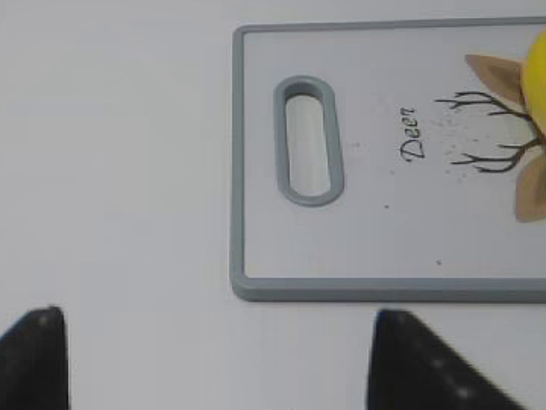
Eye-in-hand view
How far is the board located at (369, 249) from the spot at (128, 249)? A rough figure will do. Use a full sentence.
Between the board located at (369, 249) and the spot at (128, 249), the distance is 13 cm.

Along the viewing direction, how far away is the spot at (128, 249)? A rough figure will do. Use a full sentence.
The spot at (128, 249) lies at roughly 42 cm from the camera.

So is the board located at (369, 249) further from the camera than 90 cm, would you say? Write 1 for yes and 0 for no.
0

